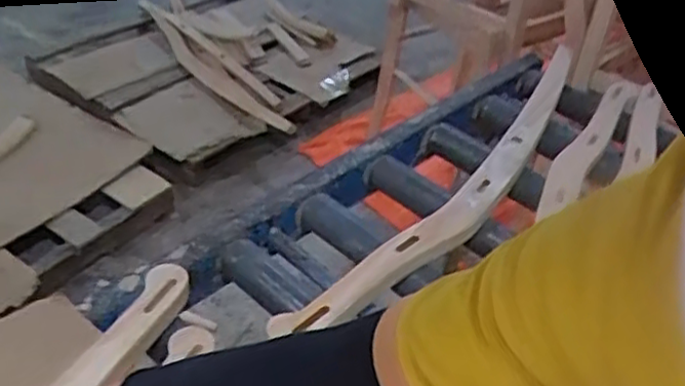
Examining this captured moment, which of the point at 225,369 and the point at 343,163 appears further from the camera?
the point at 343,163

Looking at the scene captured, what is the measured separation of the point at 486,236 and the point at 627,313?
0.744 metres

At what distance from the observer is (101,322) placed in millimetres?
833

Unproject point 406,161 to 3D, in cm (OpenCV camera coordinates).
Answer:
(10.5, -5.1, 118.2)

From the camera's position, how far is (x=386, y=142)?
114.9 centimetres

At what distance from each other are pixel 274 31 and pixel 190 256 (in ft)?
5.994

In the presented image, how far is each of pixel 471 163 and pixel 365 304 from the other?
0.536 m

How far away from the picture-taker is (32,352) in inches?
31.59

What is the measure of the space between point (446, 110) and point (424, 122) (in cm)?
5.1

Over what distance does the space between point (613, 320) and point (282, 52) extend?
238.8 cm

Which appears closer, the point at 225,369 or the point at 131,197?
the point at 225,369

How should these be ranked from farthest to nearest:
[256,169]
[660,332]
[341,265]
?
[256,169], [341,265], [660,332]

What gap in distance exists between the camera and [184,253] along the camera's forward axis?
909mm

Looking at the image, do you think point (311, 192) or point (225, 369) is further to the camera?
point (311, 192)

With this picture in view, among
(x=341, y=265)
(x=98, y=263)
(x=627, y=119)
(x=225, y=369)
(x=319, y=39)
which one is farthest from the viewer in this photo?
(x=319, y=39)

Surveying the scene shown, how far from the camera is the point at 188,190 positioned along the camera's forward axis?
6.813ft

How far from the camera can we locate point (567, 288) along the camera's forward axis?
27.4 cm

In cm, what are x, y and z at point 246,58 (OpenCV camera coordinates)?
(-31.7, -44.6, 238.4)

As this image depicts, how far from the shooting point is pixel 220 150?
217.2 centimetres

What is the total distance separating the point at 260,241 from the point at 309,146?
128.2 cm

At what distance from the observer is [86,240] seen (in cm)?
186.6

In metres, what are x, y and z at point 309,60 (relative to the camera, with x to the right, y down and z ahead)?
(-0.121, -0.482, 2.615)

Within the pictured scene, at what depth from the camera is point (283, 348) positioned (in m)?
0.444
